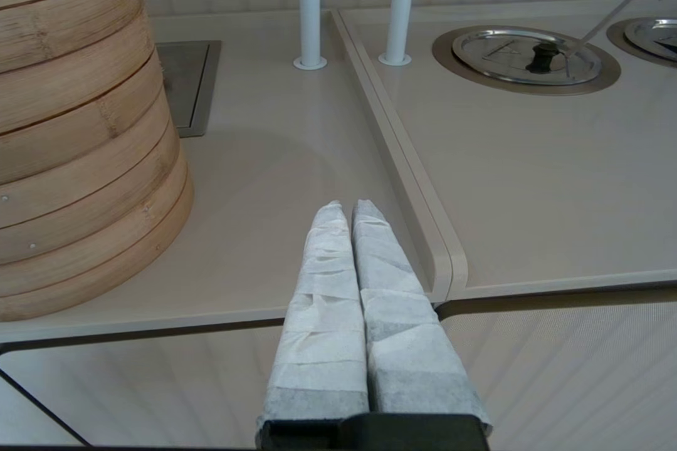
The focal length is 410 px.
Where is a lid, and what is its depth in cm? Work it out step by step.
Location: (516, 54)
Edges: (452, 46), (601, 65)
Size in the image = √((601 − 452)² + (65 − 46)²) = 150 px
Actual size ≈ 19.9 cm
Distance from the camera = focal length × actual size ÷ size in the image = 410 × 19.9 ÷ 150 = 54.4 cm
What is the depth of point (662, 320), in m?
0.330
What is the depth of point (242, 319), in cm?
30.4
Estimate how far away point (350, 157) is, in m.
0.423
